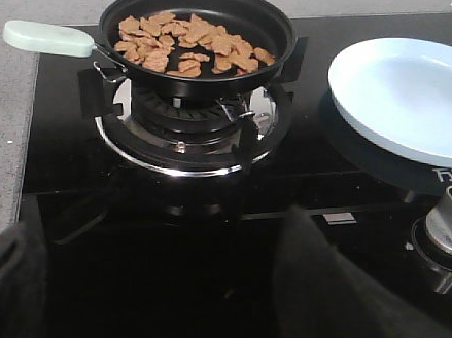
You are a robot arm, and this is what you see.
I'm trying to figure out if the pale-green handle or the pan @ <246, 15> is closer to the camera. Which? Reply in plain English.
Between the pale-green handle and the pan @ <246, 15>, the lens is nearest to the pale-green handle.
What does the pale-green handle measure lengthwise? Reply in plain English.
Judging from the image, the pale-green handle is about 63 mm long.
